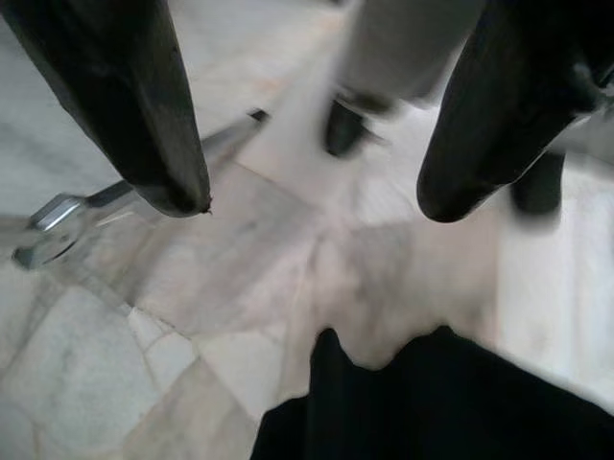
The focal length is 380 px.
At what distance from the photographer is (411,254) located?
62.9 cm

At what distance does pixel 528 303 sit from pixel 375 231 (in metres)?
0.271

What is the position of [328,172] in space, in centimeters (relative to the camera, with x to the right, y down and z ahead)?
(3.5, -10.5, 63.6)

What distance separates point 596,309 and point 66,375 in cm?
92.0

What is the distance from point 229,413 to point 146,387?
6.18 inches

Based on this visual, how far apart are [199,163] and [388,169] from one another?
1.849 ft

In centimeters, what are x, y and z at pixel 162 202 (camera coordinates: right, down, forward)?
(-3.3, -0.8, 8.8)

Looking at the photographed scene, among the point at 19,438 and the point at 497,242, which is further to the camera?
the point at 19,438

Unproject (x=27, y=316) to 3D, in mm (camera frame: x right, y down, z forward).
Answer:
(-516, 150, 702)

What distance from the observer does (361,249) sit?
2.083ft

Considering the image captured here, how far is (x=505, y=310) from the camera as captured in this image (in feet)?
2.030

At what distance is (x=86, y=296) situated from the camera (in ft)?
2.245

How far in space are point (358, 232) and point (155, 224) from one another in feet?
1.142

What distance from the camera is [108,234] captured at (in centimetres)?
67.6

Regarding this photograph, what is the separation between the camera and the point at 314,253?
0.642 m

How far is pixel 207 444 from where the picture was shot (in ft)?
2.182

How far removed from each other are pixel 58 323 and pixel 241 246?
373 mm

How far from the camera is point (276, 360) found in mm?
649

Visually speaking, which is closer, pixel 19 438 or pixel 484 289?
pixel 484 289

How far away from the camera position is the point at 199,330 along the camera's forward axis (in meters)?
0.662
